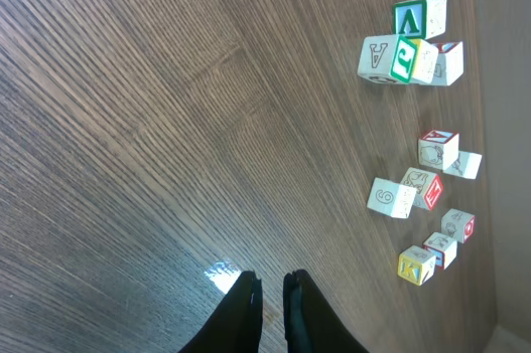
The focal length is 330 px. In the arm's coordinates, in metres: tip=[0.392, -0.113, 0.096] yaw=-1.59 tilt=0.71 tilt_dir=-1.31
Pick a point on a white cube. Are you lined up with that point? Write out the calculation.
White cube: pixel (391, 198)
Spot straight below the gripper: (146, 191)
Error right in the picture ≈ 0.203 m
Error up in the picture ≈ -0.042 m
Picture right, in the arm's axes = (cos(yaw), sin(yaw)) = (cos(-1.59), sin(-1.59)) = (-0.019, -1.000)
Picture up, in the arm's axes = (-sin(yaw), cos(yaw)) = (1.000, -0.019)
Move = error right · picture right + error up · picture up = 0.203 · (-0.019, -1.000) + (-0.042) · (1.000, -0.019) = (-0.046, -0.202) m
Target = tip + move = (0.392, -0.113) + (-0.046, -0.202) = (0.346, -0.315) m
Distance to move = √((-0.046)² + (-0.202)²) = 0.207 m
Lined up (within 0.02 m)? 0.207 ≥ 0.02, so no
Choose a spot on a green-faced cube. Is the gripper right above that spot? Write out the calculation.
Green-faced cube: pixel (420, 14)
Spot straight below the gripper: (146, 191)
Error right in the picture ≈ 0.210 m
Error up in the picture ≈ 0.110 m
Picture right, in the arm's axes = (cos(yaw), sin(yaw)) = (cos(-1.59), sin(-1.59)) = (-0.019, -1.000)
Picture up, in the arm's axes = (-sin(yaw), cos(yaw)) = (1.000, -0.019)
Move = error right · picture right + error up · picture up = 0.210 · (-0.019, -1.000) + 0.110 · (1.000, -0.019) = (0.106, -0.212) m
Target = tip + move = (0.392, -0.113) + (0.106, -0.212) = (0.498, -0.325) m
Distance to move = √(0.106² + (-0.212)²) = 0.237 m
Lined up (within 0.02 m)? 0.237 ≥ 0.02, so no
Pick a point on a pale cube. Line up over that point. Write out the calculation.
Pale cube: pixel (415, 269)
Spot straight below the gripper: (146, 191)
Error right in the picture ≈ 0.278 m
Error up in the picture ≈ -0.146 m
Picture right, in the arm's axes = (cos(yaw), sin(yaw)) = (cos(-1.59), sin(-1.59)) = (-0.019, -1.000)
Picture up, in the arm's axes = (-sin(yaw), cos(yaw)) = (1.000, -0.019)
Move = error right · picture right + error up · picture up = 0.278 · (-0.019, -1.000) + (-0.146) · (1.000, -0.019) = (-0.151, -0.275) m
Target = tip + move = (0.392, -0.113) + (-0.151, -0.275) = (0.241, -0.388) m
Distance to move = √((-0.151)² + (-0.275)²) = 0.314 m
Lined up before moving (within 0.02 m)? 0.314 ≥ 0.02, so no
